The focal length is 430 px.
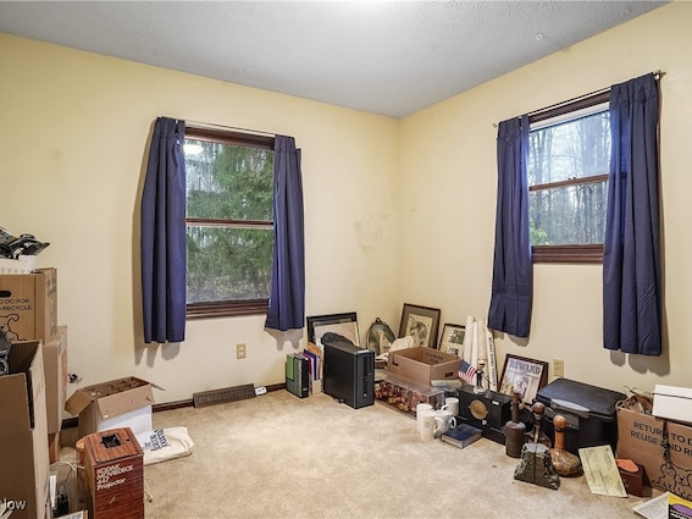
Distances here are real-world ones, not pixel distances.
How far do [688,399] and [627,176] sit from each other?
1.22 metres

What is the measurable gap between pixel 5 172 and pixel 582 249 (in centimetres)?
372

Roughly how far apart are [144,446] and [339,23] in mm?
2708

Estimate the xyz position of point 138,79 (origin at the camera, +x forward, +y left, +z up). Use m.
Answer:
(3.06, 1.48, 1.28)

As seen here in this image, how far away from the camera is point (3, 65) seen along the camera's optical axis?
2664 mm

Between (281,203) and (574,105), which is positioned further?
(281,203)

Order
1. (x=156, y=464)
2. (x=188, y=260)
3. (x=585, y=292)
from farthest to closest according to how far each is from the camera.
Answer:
(x=188, y=260), (x=585, y=292), (x=156, y=464)

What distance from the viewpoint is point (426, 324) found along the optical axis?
396 cm

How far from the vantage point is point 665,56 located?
236cm

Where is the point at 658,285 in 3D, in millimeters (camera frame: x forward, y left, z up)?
(2374, -1748, -143)

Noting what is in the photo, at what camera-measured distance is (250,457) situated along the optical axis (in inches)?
95.1

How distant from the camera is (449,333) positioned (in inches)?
146

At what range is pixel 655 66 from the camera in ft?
7.88

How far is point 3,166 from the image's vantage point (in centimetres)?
268

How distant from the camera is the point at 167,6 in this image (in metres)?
2.35

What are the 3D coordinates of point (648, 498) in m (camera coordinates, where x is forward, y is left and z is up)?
(1.98, -1.42, -1.12)

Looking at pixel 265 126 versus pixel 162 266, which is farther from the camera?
pixel 265 126

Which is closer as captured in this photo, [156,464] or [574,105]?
[156,464]

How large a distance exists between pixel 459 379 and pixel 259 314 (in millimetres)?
1683

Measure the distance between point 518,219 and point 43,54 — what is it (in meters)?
3.38

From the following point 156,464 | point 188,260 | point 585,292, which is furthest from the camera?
point 188,260

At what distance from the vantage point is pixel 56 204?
2.83 metres

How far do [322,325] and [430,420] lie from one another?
149 centimetres
